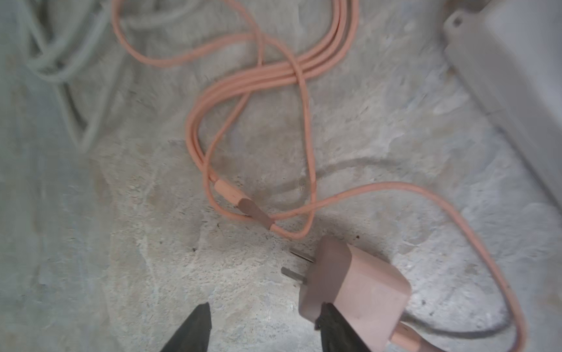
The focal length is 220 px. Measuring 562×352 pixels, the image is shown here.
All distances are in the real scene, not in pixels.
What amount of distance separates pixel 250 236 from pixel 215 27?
0.126 meters

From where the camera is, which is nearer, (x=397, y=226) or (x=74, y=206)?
(x=397, y=226)

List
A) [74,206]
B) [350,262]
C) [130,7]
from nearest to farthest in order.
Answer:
[350,262], [130,7], [74,206]

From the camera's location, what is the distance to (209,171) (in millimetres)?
138

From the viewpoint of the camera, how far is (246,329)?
146 millimetres

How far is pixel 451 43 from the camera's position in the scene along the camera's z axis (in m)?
0.120

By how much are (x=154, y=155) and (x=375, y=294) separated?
0.520 feet

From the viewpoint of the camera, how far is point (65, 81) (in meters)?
0.144

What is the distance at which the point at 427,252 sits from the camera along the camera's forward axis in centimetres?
12.9

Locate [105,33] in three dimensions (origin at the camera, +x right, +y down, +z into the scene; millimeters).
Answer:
(-107, -81, 131)

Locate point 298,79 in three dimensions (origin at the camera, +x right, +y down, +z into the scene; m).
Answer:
(0.009, -0.051, 0.131)

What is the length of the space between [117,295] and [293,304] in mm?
140

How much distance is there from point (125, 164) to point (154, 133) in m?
0.032

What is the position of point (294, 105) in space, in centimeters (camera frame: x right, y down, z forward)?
(0.8, -3.9, 13.6)

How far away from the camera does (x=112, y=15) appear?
0.401 ft

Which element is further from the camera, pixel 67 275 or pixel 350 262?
pixel 67 275

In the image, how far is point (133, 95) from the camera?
0.151 meters

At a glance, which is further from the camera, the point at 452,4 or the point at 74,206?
the point at 74,206

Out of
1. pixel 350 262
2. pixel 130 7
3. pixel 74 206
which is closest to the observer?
pixel 350 262

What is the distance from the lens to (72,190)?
161mm

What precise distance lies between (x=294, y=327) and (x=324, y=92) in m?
0.141

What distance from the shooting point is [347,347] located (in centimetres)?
6.6

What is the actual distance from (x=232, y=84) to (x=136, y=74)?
0.241ft
